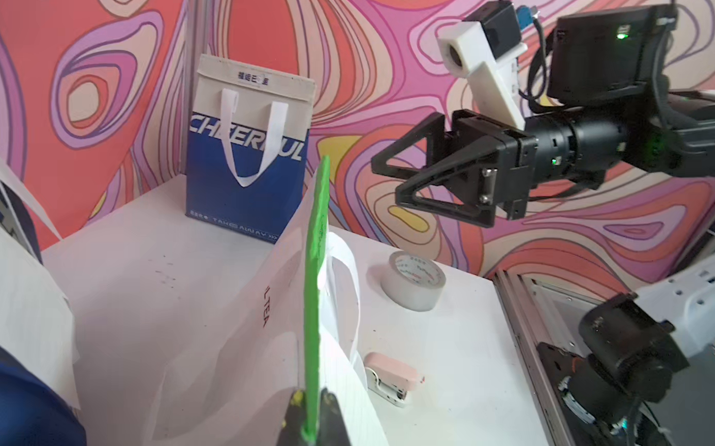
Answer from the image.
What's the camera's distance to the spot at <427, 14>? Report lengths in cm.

around 61.8 cm

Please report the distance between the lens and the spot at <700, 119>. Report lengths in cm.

around 32.3 cm

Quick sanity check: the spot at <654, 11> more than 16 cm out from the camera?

yes

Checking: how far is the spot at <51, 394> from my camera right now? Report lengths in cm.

around 16.8 cm

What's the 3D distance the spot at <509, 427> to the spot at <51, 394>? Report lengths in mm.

around 470 mm

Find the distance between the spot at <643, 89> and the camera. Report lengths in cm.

around 32.4 cm

